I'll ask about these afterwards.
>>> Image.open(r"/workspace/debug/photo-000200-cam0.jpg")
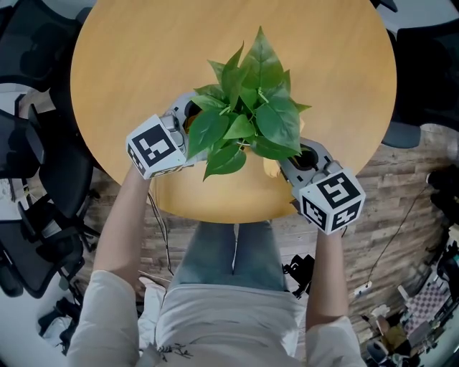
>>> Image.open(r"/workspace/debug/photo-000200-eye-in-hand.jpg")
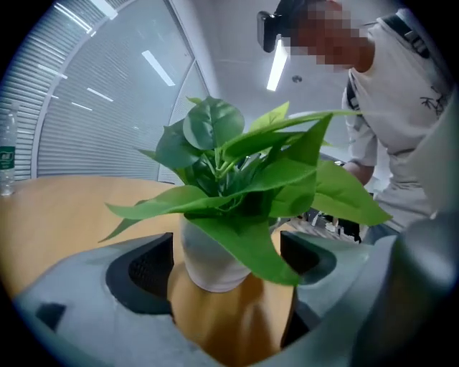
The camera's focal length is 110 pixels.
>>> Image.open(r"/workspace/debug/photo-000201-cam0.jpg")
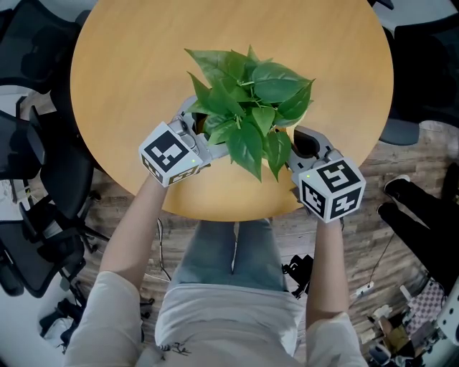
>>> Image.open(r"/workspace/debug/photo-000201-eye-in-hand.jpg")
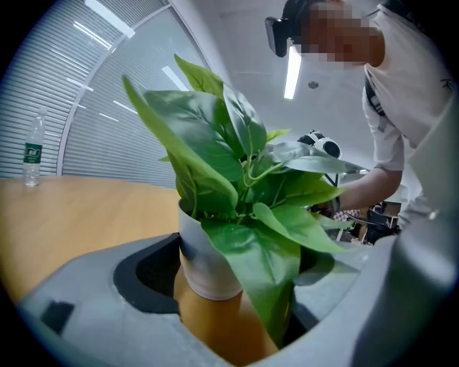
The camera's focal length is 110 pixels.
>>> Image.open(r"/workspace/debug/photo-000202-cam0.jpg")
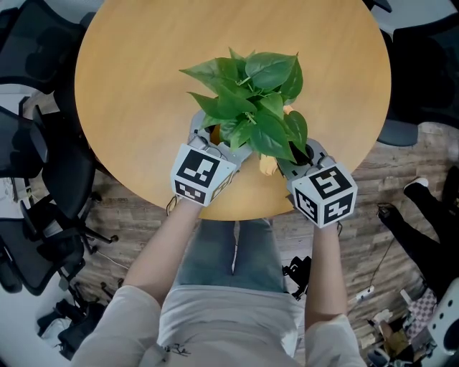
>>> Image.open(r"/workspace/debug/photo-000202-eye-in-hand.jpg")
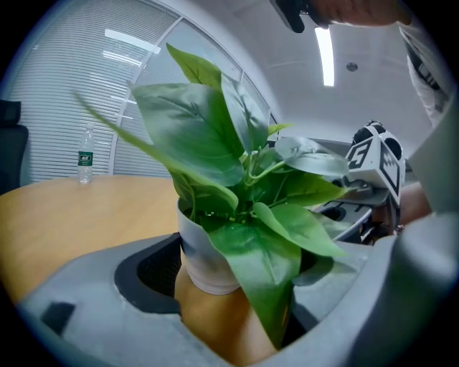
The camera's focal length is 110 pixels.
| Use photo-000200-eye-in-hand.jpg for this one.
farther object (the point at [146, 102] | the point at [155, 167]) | point at [155, 167] |
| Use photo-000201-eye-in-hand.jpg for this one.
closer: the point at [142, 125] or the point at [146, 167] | point at [142, 125] |
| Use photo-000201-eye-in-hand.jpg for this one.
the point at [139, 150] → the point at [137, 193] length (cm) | 57 |
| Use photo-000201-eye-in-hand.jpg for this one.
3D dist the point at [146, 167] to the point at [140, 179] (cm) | 11 |
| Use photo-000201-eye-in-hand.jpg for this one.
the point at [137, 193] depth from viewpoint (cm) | 36 |
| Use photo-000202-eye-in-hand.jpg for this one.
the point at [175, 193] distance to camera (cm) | 41 |
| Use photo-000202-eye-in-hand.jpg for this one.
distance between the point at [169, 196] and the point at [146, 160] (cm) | 58 |
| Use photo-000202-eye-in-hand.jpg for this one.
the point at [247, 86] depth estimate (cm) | 142 |
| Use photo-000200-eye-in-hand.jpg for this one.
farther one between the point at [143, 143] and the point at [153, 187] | point at [143, 143] |
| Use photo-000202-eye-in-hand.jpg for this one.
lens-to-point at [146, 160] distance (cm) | 69 |
